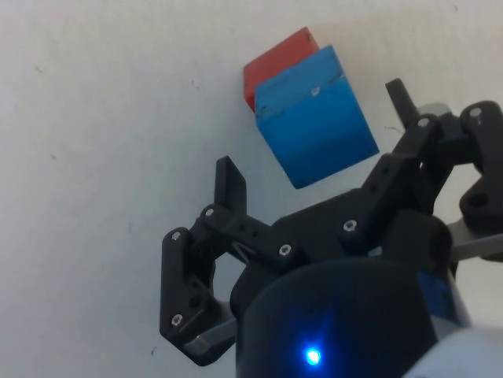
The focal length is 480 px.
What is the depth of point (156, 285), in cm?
45.6
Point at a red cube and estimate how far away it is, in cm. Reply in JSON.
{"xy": [279, 63], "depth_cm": 29.2}
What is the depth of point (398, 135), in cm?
36.0
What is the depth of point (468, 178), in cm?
38.6
